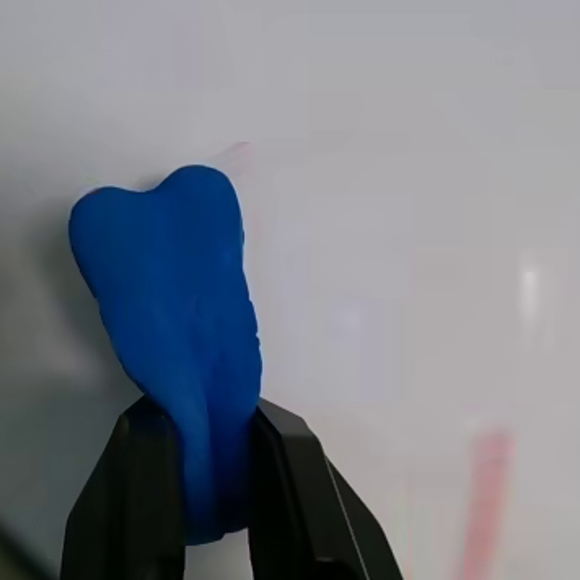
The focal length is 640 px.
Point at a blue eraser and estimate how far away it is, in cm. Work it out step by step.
Pixel: (158, 253)
Endpoints: (146, 192), (233, 530)
Span in the image = sqrt((233 - 146)^2 + (530 - 192)^2) = 349 px
Physical span: about 6.5 cm
Depth = focal length * physical span / span in the image = 640 * 6.5 / 349 = 11.9 cm
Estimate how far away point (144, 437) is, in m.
0.10
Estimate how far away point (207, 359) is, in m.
0.12
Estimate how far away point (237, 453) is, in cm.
11.7
